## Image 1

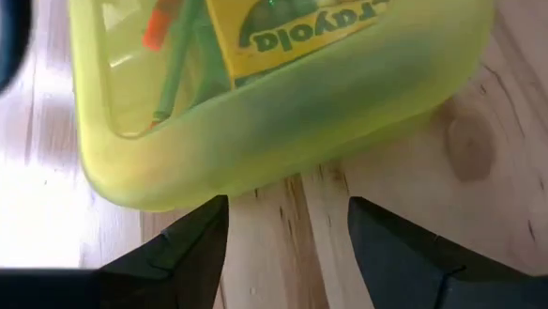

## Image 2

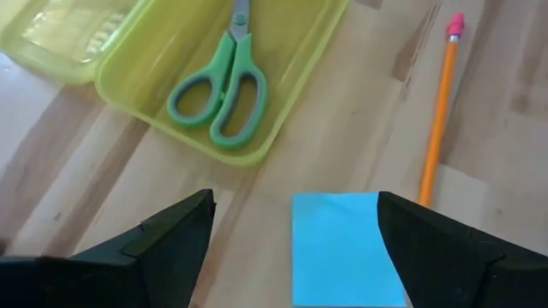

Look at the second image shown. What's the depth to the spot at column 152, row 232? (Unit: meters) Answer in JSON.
{"answer_m": 0.070}
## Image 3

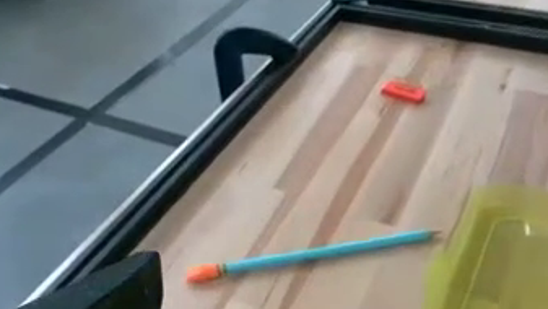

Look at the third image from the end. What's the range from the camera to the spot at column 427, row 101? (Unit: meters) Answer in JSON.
{"answer_m": 0.093}
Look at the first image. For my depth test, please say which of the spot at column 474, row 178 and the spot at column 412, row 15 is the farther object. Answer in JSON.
{"answer": "spot at column 474, row 178"}
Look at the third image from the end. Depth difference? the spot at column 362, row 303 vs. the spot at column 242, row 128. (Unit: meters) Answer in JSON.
{"answer_m": 0.020}
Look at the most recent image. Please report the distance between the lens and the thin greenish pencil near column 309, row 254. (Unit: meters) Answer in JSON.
{"answer_m": 0.395}
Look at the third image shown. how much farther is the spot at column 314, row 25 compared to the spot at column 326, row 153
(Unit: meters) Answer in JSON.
{"answer_m": 0.177}
